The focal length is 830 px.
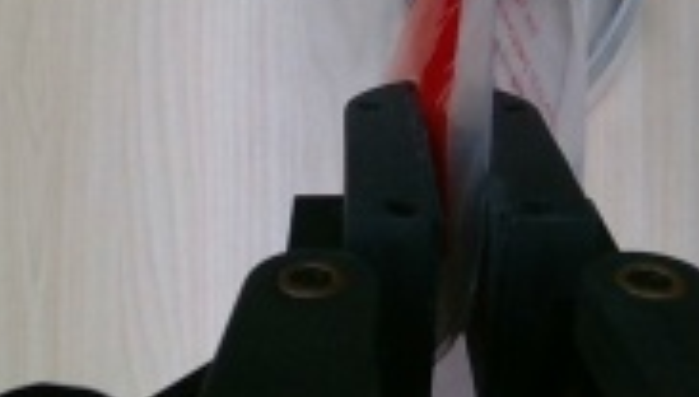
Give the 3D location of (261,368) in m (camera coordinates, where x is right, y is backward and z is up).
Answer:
(-0.007, -0.066, -0.013)

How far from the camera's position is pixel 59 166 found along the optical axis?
46.5 centimetres

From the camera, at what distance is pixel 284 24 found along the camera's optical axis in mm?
420

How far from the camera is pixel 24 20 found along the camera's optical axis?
47.2 centimetres

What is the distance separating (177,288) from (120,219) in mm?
50

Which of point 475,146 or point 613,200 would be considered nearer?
point 475,146

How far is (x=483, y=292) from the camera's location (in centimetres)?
9.0

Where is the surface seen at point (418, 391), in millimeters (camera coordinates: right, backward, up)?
(7, -89, -20)

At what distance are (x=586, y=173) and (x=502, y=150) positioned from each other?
0.951 feet

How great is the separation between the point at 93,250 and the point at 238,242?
0.286 ft

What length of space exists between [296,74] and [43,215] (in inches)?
6.60

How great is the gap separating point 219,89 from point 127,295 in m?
0.121

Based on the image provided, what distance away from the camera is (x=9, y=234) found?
47.6cm

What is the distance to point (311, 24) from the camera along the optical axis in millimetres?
415

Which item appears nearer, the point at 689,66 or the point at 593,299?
the point at 593,299

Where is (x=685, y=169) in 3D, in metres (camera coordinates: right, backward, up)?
(0.148, -0.358, 0.013)

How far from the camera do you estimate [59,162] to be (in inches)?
18.30

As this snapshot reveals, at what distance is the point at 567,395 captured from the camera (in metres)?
0.084

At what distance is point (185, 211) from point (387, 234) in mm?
366

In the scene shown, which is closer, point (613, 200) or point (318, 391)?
point (318, 391)

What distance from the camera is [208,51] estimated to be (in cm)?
43.4

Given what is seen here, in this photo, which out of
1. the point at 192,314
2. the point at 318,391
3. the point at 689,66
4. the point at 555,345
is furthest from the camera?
the point at 192,314

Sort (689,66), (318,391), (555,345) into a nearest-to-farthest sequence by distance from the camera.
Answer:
(318,391), (555,345), (689,66)
